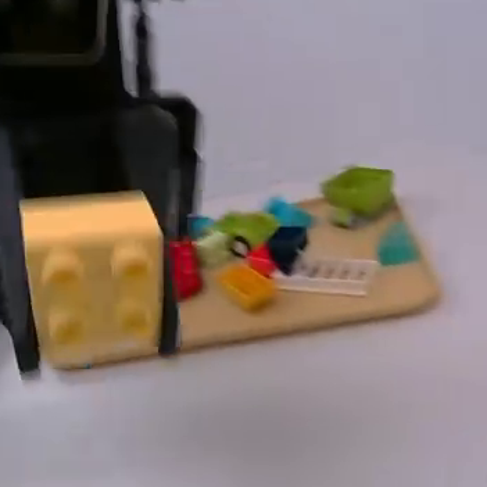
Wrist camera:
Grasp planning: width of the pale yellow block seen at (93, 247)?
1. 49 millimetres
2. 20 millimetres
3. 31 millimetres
3. 31 millimetres
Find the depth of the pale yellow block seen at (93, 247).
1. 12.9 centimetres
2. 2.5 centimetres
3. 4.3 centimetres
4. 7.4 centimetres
1. 12.9 centimetres
